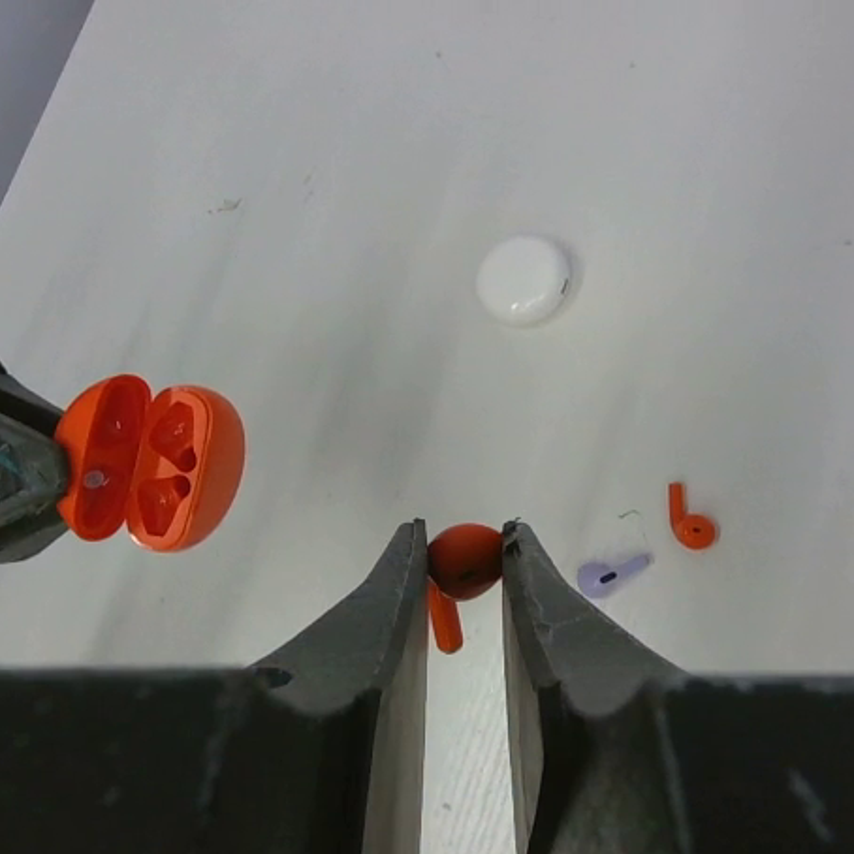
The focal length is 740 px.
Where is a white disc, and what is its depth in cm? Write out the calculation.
Position in the image: (525, 271)
Edge pixels: (501, 321), (546, 239)
Apparent size = √((546 - 501)² + (321 - 239)²) = 94 px
Physical size ≈ 4.8 cm
Depth = focal length · physical size / apparent size = 740 · 4.8 / 94 = 37.8 cm
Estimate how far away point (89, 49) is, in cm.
63.1
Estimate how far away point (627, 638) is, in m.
0.089
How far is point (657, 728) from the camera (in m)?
0.037
